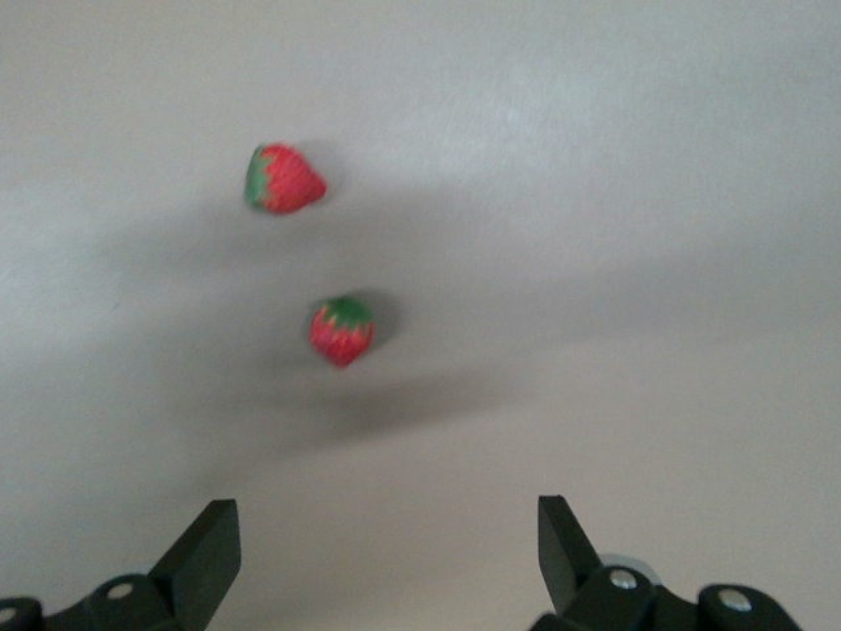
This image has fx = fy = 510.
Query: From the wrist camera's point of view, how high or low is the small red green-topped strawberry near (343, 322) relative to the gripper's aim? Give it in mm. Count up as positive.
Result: 46
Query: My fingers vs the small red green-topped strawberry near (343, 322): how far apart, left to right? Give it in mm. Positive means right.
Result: -29
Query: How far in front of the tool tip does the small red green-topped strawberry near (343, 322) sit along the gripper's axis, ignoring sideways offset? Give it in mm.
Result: 101
